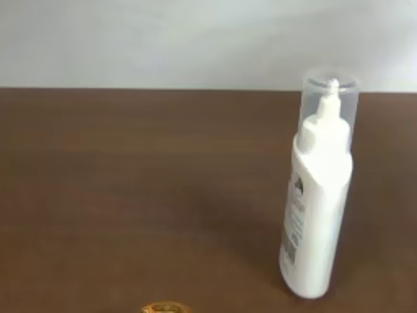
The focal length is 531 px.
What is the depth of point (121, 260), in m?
0.376
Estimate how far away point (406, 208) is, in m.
0.428
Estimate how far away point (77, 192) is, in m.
0.449
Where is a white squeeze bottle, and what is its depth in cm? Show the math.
Position in the image: (320, 202)
Edge pixels: (288, 182), (347, 189)
Size in pixels = sqrt((347 - 288)**2 + (189 - 182)**2) = 59 px
Physical size ~ 3.3 cm
Distance from the camera = focal length * physical size / size in pixels = 531 * 3.3 / 59 = 29.7 cm
